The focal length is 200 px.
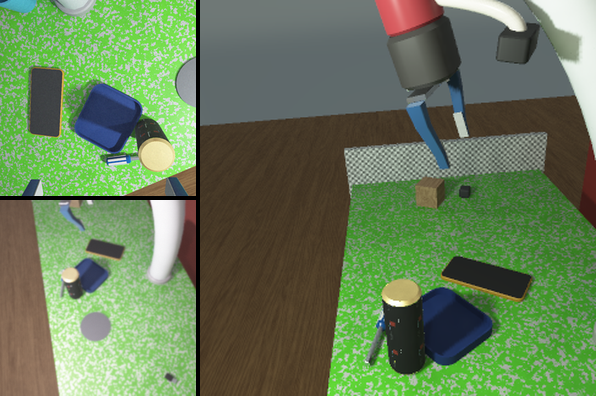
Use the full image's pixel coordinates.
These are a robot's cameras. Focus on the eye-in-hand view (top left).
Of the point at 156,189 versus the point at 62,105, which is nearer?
the point at 62,105

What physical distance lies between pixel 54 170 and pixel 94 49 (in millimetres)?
294

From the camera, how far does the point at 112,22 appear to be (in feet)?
1.322

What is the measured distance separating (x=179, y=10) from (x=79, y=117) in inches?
11.60

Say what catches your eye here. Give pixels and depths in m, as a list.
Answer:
- tray (108, 118): 0.426 m
- screwdriver (120, 159): 0.418 m
- phone (46, 101): 0.437 m
- can (153, 146): 0.286 m

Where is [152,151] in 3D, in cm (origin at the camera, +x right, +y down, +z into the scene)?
(8.0, 7.9, 28.8)

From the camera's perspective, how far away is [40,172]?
1.541ft

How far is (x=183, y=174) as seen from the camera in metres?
1.250

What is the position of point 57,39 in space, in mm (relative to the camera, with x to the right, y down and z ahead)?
(-89, -127, 424)

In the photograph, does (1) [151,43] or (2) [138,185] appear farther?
(2) [138,185]

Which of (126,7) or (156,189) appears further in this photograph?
(156,189)

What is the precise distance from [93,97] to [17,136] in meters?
0.209

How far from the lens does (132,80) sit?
1.348 ft

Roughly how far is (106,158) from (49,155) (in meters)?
0.133

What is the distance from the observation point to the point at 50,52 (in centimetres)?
43.0

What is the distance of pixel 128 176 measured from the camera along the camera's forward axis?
0.438 metres

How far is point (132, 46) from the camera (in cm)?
40.3

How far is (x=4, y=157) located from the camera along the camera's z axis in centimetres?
48.0
